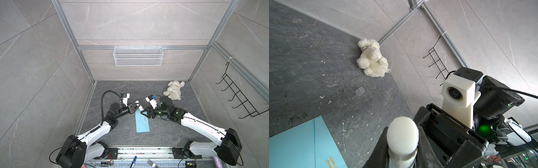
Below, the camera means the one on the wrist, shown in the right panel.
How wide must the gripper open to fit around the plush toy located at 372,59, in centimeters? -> Around 13.1 centimeters across.
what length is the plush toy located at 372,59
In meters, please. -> Looks like 0.210 meters.
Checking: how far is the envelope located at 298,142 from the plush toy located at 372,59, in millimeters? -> Estimated: 343 millimeters.
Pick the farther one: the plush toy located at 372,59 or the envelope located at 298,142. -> The plush toy.
